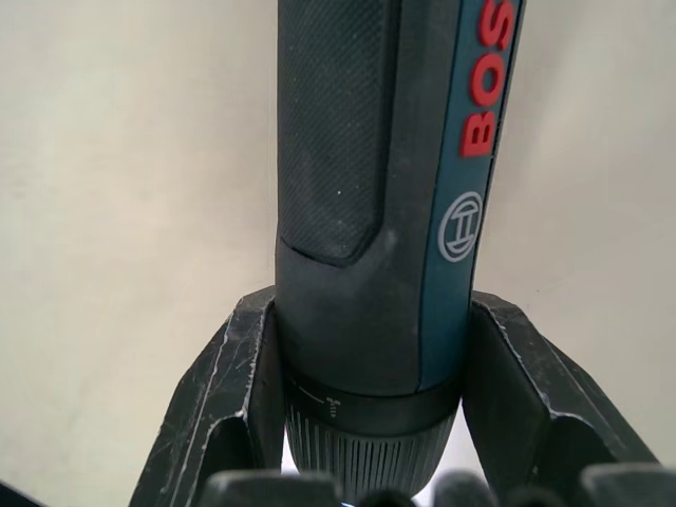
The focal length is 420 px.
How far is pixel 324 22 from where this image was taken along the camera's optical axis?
57 millimetres

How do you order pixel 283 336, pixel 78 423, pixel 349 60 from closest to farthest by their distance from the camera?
pixel 349 60, pixel 283 336, pixel 78 423

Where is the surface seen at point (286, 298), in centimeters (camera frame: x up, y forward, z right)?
(-0.9, 7.4, -0.9)

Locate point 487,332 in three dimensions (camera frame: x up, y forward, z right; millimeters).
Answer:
(-15, 74, 26)

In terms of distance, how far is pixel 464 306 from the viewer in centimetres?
7.3

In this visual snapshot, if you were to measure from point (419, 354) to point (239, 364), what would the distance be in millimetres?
30

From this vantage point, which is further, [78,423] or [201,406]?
[78,423]

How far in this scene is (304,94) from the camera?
62 mm

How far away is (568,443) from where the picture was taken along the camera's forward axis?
0.194 ft

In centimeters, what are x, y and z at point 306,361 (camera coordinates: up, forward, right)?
(-2.0, 7.5, -0.6)

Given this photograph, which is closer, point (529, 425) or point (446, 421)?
point (529, 425)

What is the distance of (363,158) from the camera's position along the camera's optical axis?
0.059 m

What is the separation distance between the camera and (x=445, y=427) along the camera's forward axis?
0.085 m

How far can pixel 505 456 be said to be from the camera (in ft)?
0.224

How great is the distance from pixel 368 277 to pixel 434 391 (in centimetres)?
2.9

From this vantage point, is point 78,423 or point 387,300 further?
point 78,423

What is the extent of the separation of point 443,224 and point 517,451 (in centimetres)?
3.8

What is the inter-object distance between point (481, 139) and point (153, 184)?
92 mm

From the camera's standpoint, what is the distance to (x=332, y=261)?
0.065 m

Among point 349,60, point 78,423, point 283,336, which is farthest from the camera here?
point 78,423

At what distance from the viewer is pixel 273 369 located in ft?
0.246
